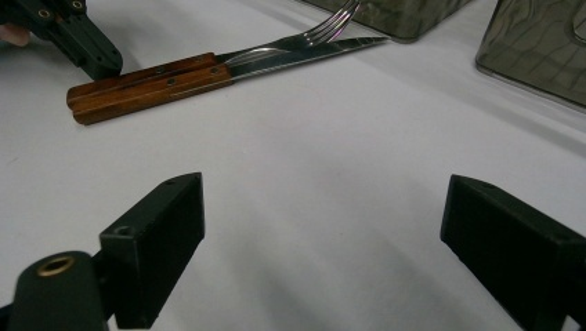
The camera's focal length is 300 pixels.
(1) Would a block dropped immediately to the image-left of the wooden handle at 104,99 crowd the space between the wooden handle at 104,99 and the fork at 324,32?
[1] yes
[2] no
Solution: 2
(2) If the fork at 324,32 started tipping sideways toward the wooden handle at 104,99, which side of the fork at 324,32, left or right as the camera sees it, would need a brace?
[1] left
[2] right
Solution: 1
